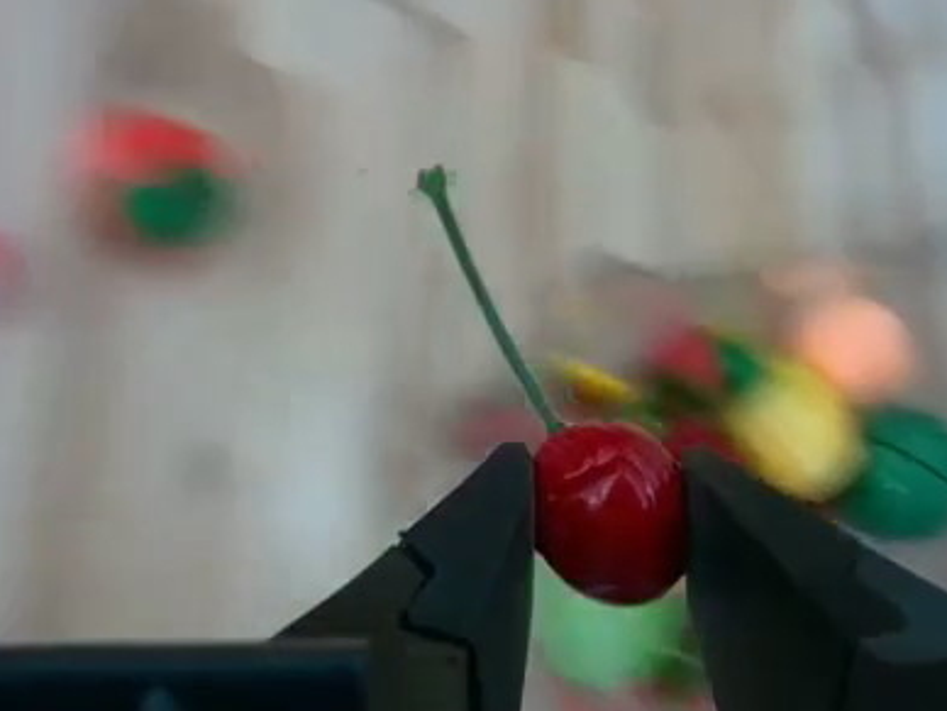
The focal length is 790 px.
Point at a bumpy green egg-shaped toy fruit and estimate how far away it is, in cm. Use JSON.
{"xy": [901, 504], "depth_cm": 33.4}
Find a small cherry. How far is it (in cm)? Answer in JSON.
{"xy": [608, 477], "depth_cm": 9.5}
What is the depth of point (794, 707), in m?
0.068
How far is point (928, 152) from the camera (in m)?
0.490
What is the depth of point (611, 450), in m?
0.098
